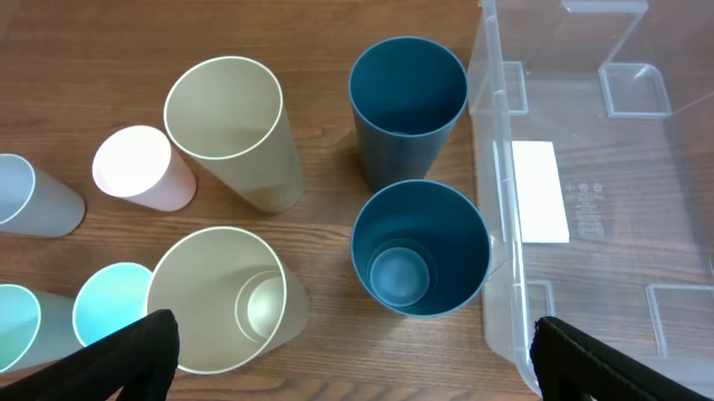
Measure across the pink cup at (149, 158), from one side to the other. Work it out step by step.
Actual span ≈ 7.6 cm
Opposite edges: (135, 203), (158, 131)
Apparent span = √((158 − 135)² + (203 − 131)²) = 76 px
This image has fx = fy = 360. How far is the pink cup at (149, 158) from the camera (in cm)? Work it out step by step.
Distance = focal length × actual span ÷ apparent span = 360 × 7.6 ÷ 76 = 36.0 cm
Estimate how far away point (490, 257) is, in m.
0.227
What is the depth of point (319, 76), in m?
0.476
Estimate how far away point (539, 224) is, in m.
0.400
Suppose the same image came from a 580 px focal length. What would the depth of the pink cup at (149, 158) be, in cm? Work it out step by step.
Distance = focal length × actual span ÷ apparent span = 580 × 7.6 ÷ 76 = 58.0 cm
